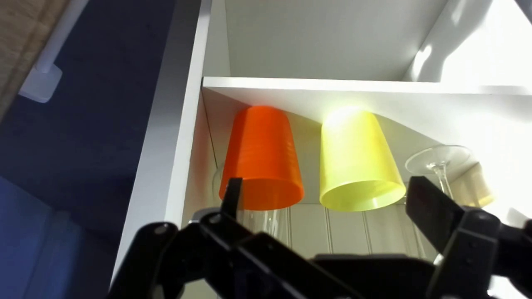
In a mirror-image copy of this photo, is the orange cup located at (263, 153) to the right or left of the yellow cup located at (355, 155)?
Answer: right
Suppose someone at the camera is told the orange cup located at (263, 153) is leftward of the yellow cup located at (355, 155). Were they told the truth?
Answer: yes
